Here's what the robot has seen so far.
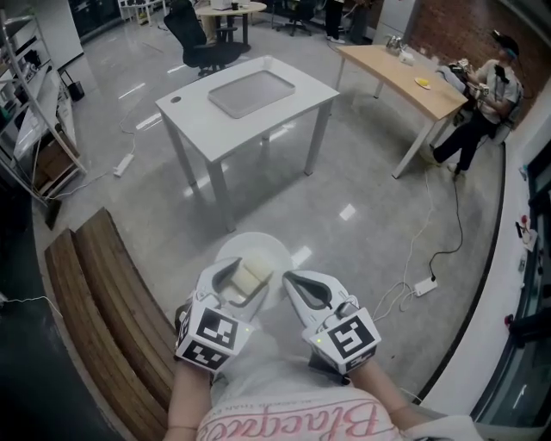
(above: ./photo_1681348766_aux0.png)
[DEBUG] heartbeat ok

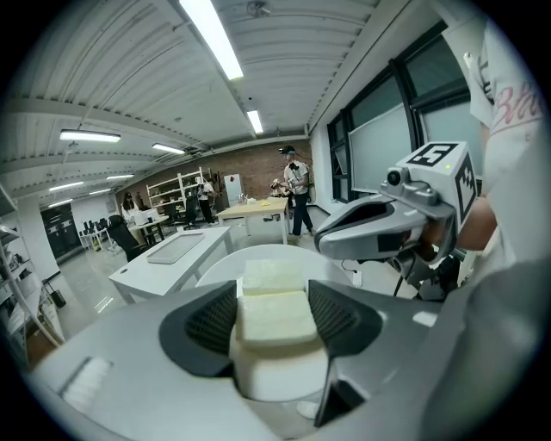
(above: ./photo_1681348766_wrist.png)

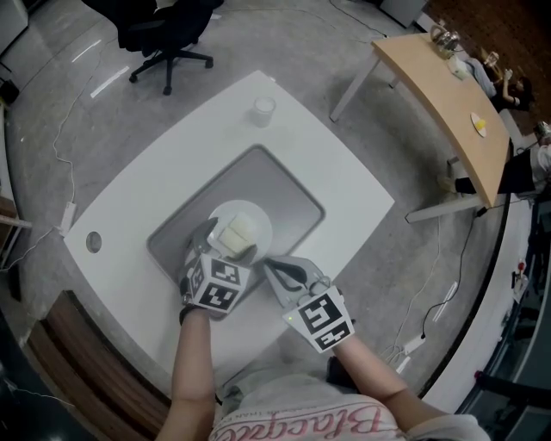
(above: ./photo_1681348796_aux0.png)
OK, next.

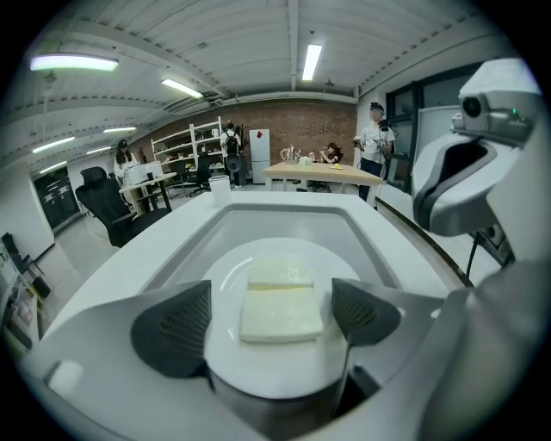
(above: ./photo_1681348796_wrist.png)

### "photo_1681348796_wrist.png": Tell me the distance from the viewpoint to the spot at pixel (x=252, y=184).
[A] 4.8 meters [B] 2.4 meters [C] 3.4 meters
[C] 3.4 meters

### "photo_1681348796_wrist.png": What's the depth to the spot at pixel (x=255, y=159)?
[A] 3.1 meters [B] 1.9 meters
[A] 3.1 meters

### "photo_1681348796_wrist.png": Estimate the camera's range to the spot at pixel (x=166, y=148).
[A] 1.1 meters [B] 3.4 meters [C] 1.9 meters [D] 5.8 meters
[B] 3.4 meters

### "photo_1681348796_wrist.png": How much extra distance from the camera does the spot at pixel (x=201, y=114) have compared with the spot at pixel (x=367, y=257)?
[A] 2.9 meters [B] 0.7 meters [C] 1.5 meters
[A] 2.9 meters

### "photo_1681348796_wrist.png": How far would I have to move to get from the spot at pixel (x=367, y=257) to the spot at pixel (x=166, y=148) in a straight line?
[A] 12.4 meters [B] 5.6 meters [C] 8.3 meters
[B] 5.6 meters

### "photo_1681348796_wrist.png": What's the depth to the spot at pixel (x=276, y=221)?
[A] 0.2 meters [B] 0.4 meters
[A] 0.2 meters

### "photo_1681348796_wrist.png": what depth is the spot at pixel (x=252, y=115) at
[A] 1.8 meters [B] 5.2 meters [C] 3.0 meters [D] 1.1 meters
[C] 3.0 meters

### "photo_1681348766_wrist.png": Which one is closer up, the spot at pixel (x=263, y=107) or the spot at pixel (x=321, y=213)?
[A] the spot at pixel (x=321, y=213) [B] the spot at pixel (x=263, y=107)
[B] the spot at pixel (x=263, y=107)

